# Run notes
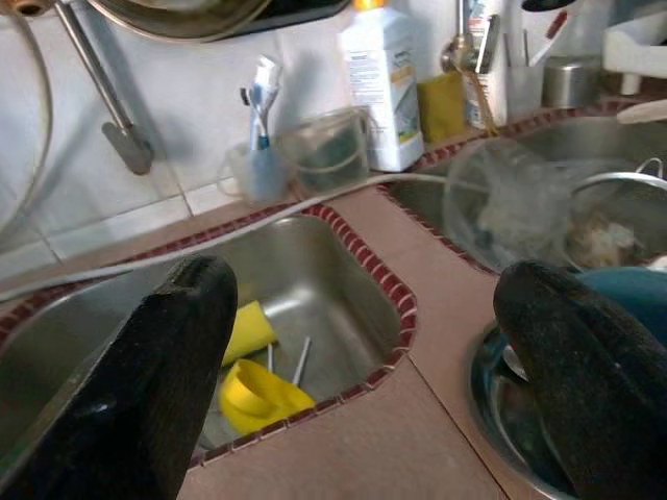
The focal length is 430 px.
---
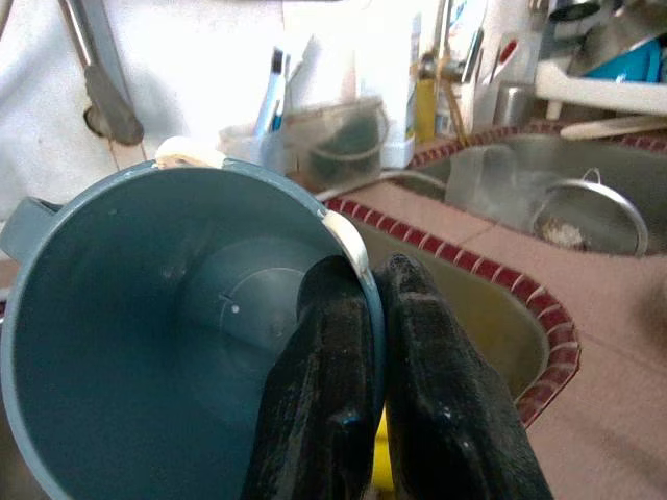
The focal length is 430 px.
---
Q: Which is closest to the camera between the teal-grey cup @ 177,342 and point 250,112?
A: the teal-grey cup @ 177,342
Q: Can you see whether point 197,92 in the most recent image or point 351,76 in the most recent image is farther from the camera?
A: point 351,76 in the most recent image
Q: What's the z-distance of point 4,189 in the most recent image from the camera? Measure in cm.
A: ~36.8 cm
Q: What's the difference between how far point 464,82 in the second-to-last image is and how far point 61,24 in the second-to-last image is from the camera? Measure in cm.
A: ~18.2 cm
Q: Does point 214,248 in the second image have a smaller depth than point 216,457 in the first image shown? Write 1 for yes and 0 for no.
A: 1
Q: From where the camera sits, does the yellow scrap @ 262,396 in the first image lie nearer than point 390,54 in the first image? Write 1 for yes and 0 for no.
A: 1
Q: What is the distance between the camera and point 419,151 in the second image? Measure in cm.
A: ~62.7 cm
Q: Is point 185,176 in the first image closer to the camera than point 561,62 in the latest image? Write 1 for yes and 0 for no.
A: 1
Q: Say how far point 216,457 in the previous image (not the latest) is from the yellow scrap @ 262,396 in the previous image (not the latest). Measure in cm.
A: ~11.4 cm
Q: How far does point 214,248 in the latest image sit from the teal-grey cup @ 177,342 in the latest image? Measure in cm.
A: ~3.3 cm
